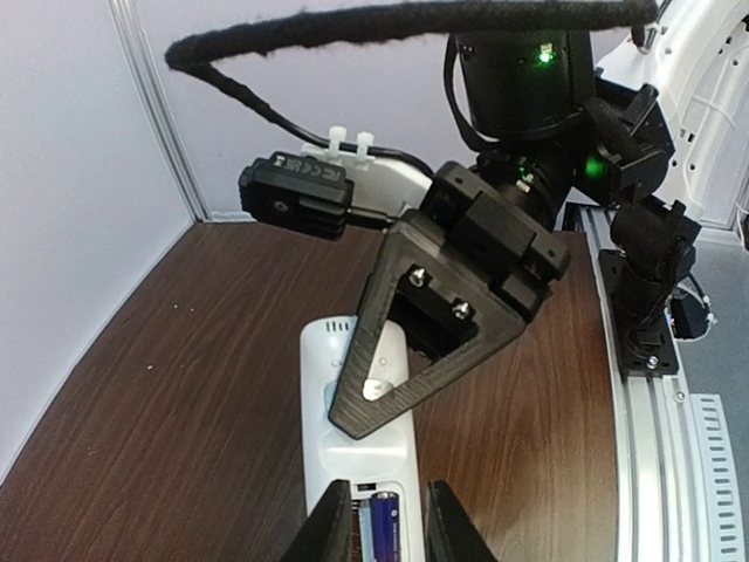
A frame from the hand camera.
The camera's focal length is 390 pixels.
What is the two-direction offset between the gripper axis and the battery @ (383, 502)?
0.2 cm to the left, 3.7 cm down
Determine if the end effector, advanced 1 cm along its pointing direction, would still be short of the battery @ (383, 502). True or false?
true
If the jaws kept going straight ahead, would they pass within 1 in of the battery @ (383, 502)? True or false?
false
